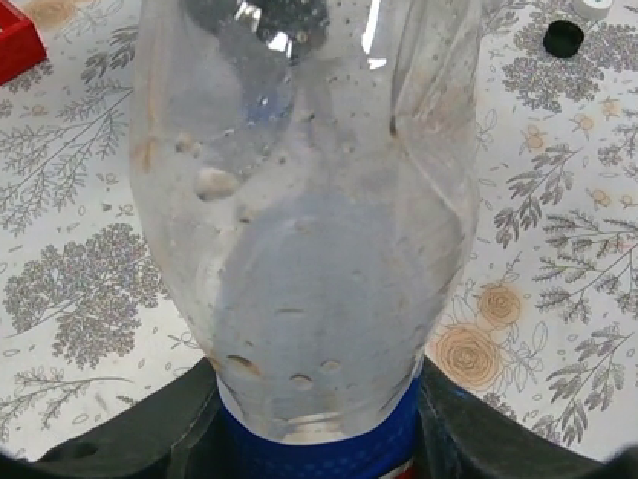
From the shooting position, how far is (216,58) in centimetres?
6.8

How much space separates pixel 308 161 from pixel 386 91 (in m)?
0.012

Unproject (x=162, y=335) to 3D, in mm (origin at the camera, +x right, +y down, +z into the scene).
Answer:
(-92, 57, 353)

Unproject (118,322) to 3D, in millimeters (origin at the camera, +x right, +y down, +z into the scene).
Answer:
(-119, 49, 357)

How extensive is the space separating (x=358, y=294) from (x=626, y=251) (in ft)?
1.269

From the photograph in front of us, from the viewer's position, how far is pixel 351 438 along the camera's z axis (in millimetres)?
82

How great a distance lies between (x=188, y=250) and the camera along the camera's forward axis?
0.074m

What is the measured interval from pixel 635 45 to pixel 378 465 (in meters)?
0.524

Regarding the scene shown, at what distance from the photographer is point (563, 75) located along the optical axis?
477mm

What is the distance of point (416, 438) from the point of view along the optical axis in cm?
9.4

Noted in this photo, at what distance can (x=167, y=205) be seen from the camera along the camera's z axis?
7.4 cm

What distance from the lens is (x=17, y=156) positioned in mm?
412

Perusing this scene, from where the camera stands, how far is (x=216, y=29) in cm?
6.9

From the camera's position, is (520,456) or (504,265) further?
(504,265)

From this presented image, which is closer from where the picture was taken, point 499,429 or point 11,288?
point 499,429

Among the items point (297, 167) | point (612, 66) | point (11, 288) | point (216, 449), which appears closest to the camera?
point (297, 167)

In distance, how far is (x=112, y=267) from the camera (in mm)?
374

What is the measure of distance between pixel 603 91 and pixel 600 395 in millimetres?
250

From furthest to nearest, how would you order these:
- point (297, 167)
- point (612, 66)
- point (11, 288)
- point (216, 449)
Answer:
point (612, 66) > point (11, 288) > point (216, 449) > point (297, 167)

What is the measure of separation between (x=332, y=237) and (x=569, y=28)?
49.5 centimetres

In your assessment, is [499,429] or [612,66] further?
[612,66]

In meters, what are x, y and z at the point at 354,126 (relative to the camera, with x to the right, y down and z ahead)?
(0.004, -0.012, 0.065)
